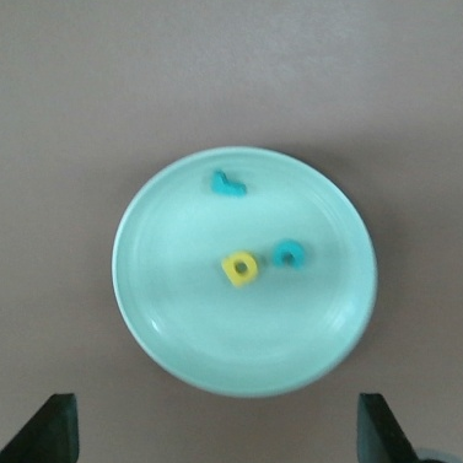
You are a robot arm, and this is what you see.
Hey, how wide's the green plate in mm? About 198 millimetres.
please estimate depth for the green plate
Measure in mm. Roughly 386 millimetres.
